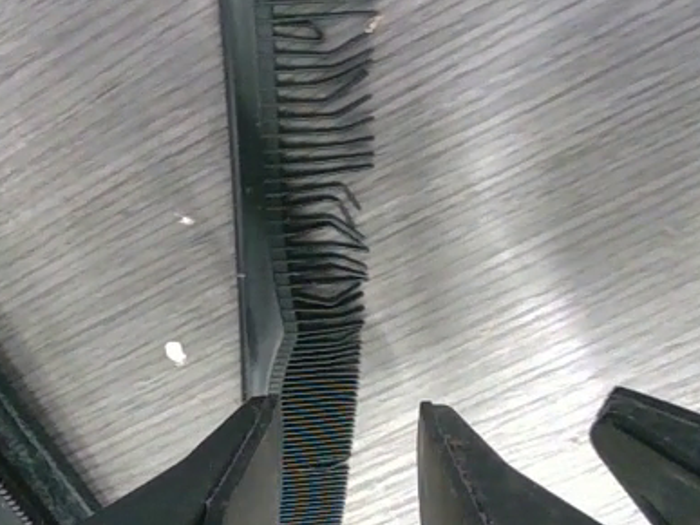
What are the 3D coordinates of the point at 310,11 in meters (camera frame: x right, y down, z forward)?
(-0.006, -0.040, 0.130)

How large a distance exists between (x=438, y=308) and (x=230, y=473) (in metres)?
0.068

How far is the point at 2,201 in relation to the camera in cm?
14.0

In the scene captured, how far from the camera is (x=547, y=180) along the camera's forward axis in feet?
0.482

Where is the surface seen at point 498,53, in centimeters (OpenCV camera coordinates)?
(2.5, -3.5, 13.5)

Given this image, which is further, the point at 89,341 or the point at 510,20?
the point at 89,341

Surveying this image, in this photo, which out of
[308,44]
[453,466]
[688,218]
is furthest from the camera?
[688,218]

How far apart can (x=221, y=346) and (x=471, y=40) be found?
0.075 m

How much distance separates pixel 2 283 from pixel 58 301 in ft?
0.034

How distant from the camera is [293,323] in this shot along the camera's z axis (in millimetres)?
155

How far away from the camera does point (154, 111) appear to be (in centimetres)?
13.5

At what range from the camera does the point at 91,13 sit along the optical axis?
12.7cm

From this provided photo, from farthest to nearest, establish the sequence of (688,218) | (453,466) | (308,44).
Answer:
(688,218) > (308,44) > (453,466)

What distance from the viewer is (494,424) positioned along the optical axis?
173 millimetres

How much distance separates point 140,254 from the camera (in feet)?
0.482

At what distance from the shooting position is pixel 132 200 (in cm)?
14.2

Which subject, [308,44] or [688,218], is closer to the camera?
[308,44]

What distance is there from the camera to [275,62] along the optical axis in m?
0.133

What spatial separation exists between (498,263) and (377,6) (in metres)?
0.054

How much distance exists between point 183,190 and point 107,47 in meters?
0.027

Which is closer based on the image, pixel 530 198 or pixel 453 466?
pixel 453 466

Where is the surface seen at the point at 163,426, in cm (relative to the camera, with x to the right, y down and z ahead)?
(-4.0, 3.5, 16.5)

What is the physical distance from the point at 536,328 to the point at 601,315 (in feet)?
0.046
